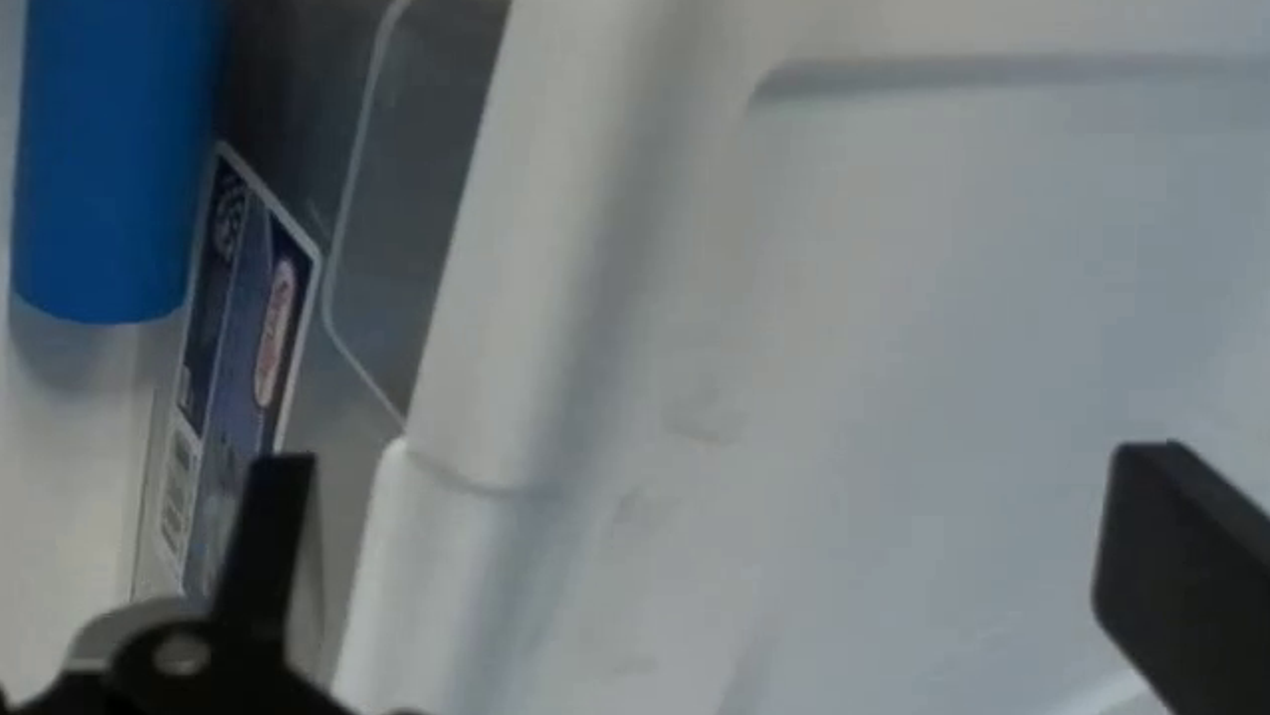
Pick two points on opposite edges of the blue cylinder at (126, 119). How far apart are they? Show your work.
Actual size ≈ 3.0 cm
Endpoints: (21, 112), (211, 126)
Size in pixels = √((211 − 21)² + (126 − 112)²) = 191 px
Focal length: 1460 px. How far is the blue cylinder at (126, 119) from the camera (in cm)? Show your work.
Distance = focal length × actual size ÷ size in pixels = 1460 × 3.0 ÷ 191 = 22.9 cm
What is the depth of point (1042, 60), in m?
0.187
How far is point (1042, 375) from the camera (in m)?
0.234
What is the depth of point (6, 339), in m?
0.267
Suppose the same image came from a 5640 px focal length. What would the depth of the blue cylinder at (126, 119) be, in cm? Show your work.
Distance = focal length × actual size ÷ size in pixels = 5640 × 3.0 ÷ 191 = 88.6 cm
